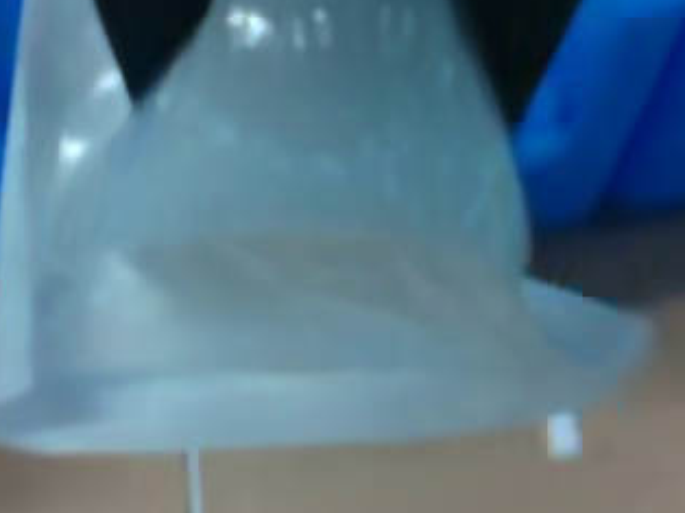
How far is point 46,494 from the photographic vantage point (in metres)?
0.290

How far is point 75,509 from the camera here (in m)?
0.288

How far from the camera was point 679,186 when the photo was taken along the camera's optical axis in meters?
0.306

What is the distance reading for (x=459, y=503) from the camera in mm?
288

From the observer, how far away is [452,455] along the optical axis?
29.4cm

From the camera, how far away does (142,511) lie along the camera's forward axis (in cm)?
28.8

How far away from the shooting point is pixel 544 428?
0.979ft

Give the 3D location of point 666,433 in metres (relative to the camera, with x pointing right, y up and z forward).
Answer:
(0.070, -0.038, 0.297)

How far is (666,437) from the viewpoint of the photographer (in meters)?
0.297

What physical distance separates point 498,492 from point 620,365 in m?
0.040

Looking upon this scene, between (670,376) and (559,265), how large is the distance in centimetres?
3.7

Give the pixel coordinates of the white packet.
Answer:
(291, 249)

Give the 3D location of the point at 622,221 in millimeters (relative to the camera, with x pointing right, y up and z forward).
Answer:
(67, 8, 325)

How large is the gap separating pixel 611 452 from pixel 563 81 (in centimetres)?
8.4
